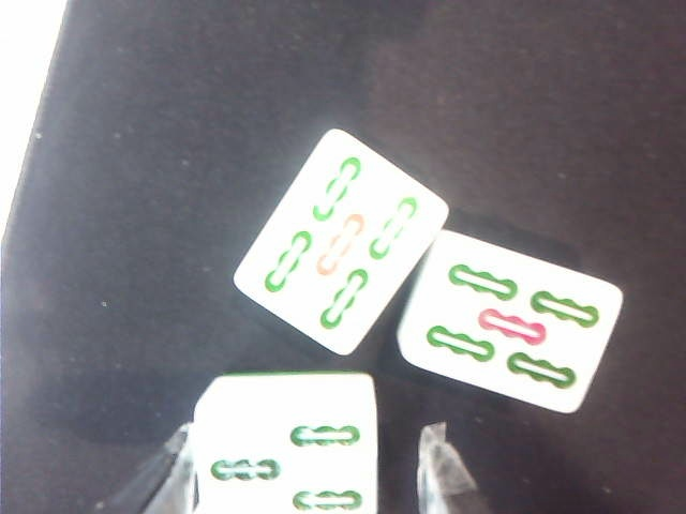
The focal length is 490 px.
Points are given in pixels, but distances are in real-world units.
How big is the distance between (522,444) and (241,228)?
103 mm

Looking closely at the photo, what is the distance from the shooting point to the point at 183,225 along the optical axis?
138 mm

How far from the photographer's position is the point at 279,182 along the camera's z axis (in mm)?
135

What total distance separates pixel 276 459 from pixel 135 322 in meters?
0.058

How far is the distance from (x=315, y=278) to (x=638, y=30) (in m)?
0.107

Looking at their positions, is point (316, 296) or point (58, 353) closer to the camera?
point (316, 296)

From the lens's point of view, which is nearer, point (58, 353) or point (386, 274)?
point (386, 274)

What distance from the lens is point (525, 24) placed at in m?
0.129

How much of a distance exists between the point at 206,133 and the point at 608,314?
0.373ft

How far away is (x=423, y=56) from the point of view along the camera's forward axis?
131mm

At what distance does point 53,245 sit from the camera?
5.49 inches

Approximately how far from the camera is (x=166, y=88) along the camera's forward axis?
0.437 feet

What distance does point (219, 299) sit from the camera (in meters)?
0.140

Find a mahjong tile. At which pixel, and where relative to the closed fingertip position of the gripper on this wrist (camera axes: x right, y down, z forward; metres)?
(289,450), offset (-0.006, 0.010, 0.026)

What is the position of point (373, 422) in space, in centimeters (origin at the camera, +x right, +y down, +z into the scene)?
(0.5, 4.1, 12.1)

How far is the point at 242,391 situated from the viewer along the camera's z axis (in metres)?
0.126

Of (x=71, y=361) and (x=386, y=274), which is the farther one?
(x=71, y=361)

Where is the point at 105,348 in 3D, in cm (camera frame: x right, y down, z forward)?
(-7.2, 2.6, 14.3)
